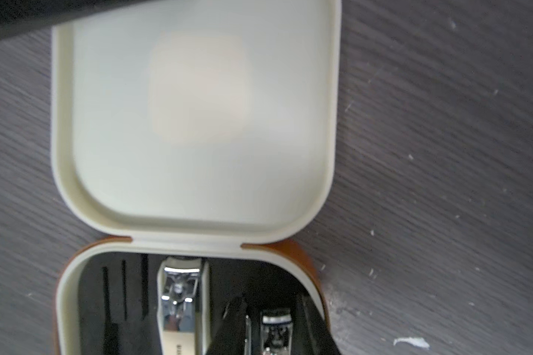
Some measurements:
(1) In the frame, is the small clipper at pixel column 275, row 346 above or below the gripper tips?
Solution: In the frame, the small clipper at pixel column 275, row 346 is below the gripper tips.
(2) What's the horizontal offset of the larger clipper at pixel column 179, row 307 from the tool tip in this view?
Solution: Taken left-right from the claw, the larger clipper at pixel column 179, row 307 is located 1.6 in to the left.
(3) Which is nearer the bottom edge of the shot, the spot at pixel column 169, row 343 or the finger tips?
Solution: The spot at pixel column 169, row 343 is nearer the bottom of the shot than the finger tips.
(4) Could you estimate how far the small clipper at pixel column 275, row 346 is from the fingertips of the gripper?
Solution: The straight-line distance between the gripper tips and the small clipper at pixel column 275, row 346 is 1.1 in.
